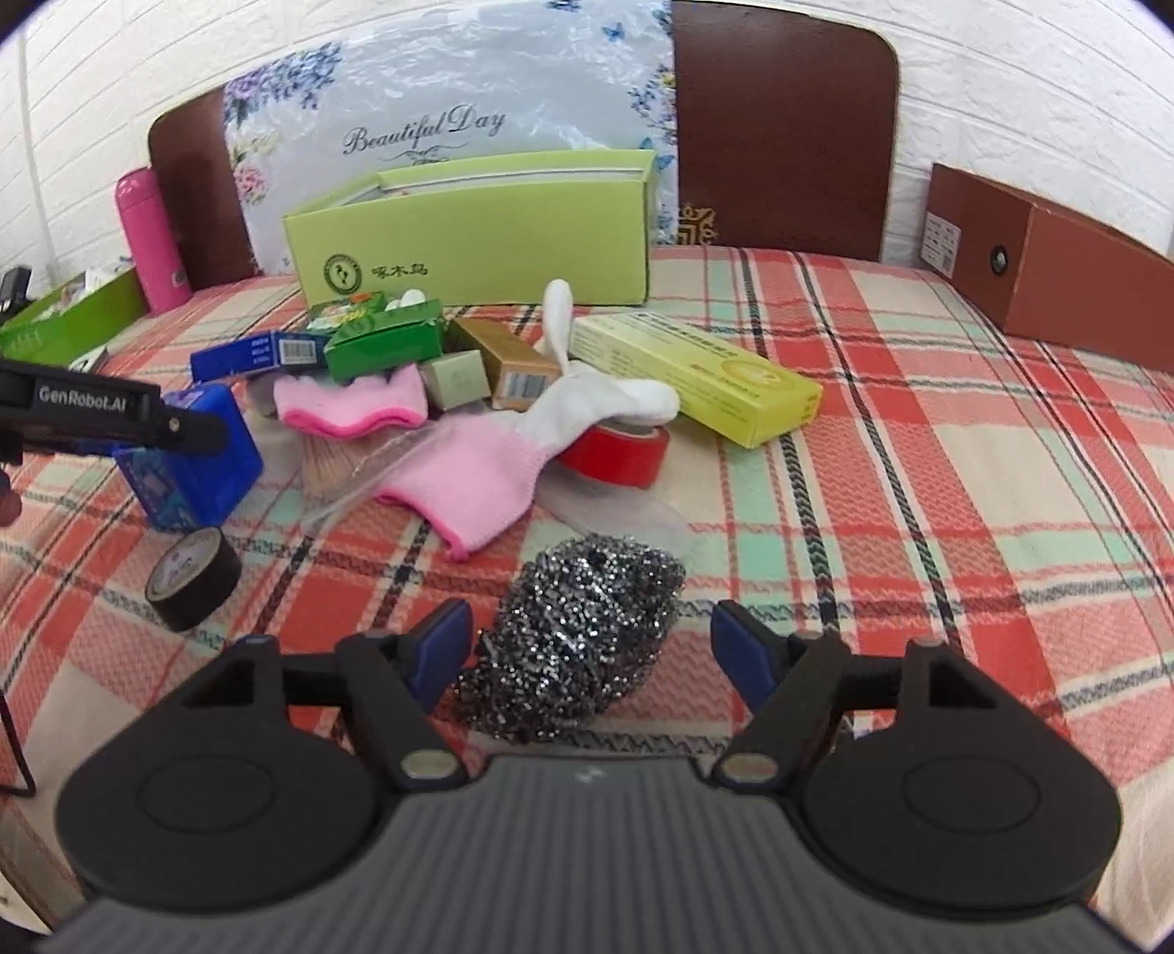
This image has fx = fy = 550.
Q: If the black tape roll at (193, 580) shifted slightly right in the frame, would the horizontal distance between the black tape roll at (193, 580) and the steel wool scrubber shrink?
A: yes
Q: If the black tape roll at (193, 580) were nudged away from the picture's centre line, which way would it travel, right or left?
A: left
Q: If the camera fired its flash, would the steel wool scrubber catch less of that light than the red tape roll at (617, 452)?
A: no
